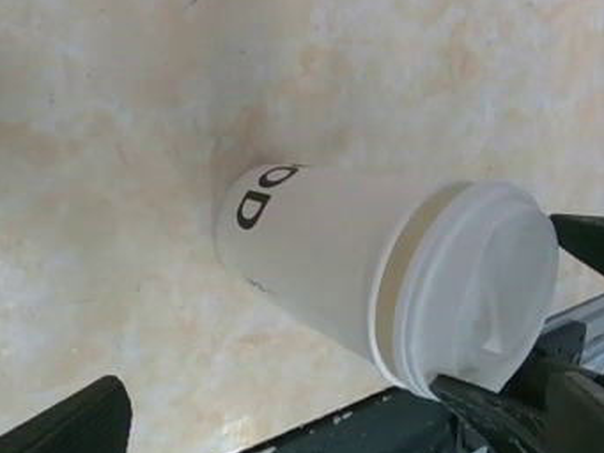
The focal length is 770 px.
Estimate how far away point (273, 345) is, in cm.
41.6
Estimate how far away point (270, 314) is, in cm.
40.5
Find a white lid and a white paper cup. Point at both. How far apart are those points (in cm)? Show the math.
White lid: at (482, 269), depth ≈ 28.6 cm
White paper cup: at (410, 264), depth ≈ 27.6 cm
Gap across the image ≈ 2.8 cm
Depth gap = 28.6 - 27.6 = 1.0 cm
Total distance = sqrt(gap across the image^2 + depth gap^2) = sqrt(2.8^2 + 1.0^2) = 3.0 cm
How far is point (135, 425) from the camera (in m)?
0.360
